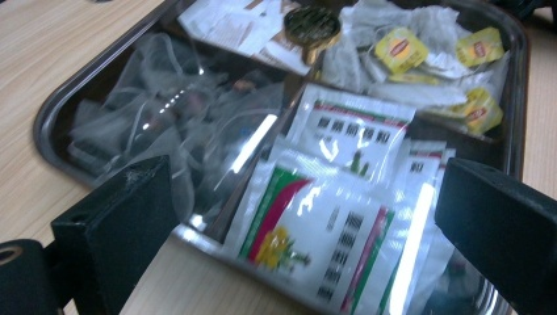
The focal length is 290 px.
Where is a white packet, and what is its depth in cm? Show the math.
Position in the image: (348, 126)
Edges: (298, 108), (399, 148)
Apparent size = √((399 − 298)² + (148 − 108)²) = 109 px
Real size ≈ 6.7 cm
Depth = focal length × real size ÷ apparent size = 290 × 6.7 ÷ 109 = 17.8 cm
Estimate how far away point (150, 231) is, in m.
0.078
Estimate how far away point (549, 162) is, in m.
0.211
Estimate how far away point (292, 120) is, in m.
0.186
